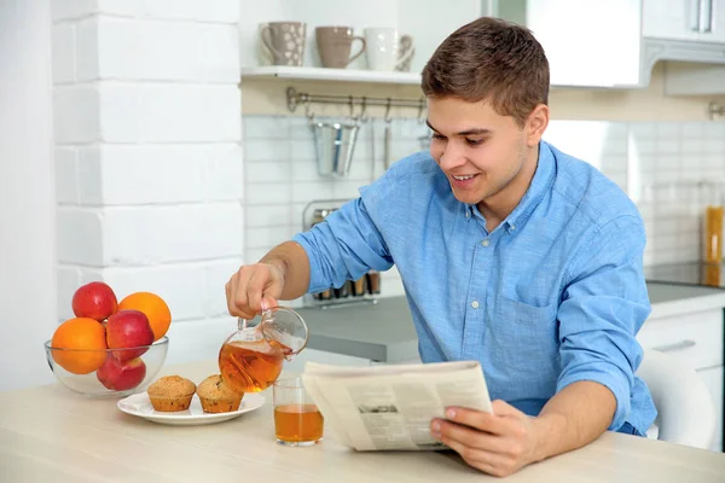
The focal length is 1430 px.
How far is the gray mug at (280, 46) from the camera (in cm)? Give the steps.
Edge pixels: (260, 38), (305, 38)
True size ≈ 9.7 cm
Size in the image = 305 − 260 = 45 px
Depth = focal length × true size ÷ size in the image = 1430 × 9.7 ÷ 45 = 308.2 cm
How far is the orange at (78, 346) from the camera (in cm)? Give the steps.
Edge pixels: (78, 317), (78, 374)
True size ≈ 8.4 cm
Size in the image = 374 − 317 = 57 px
Depth = focal length × true size ÷ size in the image = 1430 × 8.4 ÷ 57 = 210.7 cm
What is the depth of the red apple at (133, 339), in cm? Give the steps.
Edge pixels: (128, 309), (128, 362)
True size ≈ 7.7 cm
Size in the image = 362 − 309 = 53 px
Depth = focal length × true size ÷ size in the image = 1430 × 7.7 ÷ 53 = 207.8 cm
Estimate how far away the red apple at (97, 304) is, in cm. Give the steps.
Edge pixels: (71, 301), (117, 302)
True size ≈ 6.9 cm
Size in the image = √((117 − 71)² + (302 − 301)²) = 46 px
Depth = focal length × true size ÷ size in the image = 1430 × 6.9 ÷ 46 = 214.5 cm
